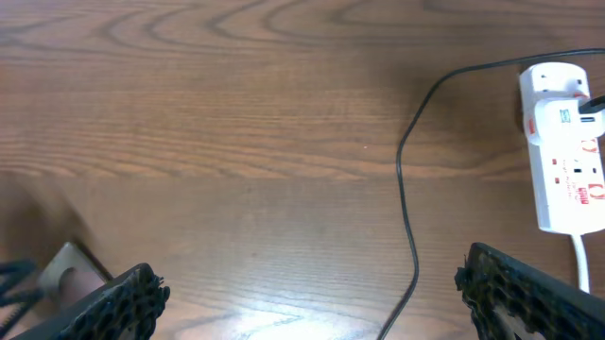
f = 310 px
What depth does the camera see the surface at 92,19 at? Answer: about 53.2 cm
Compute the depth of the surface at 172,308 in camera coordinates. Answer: about 41.5 cm
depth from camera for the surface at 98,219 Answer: about 45.8 cm
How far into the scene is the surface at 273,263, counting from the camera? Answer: about 40.6 cm
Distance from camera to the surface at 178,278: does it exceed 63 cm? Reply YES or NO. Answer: NO
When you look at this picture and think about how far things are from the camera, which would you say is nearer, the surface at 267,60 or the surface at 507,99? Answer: the surface at 507,99
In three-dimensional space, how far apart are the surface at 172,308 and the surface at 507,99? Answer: about 52.7 cm
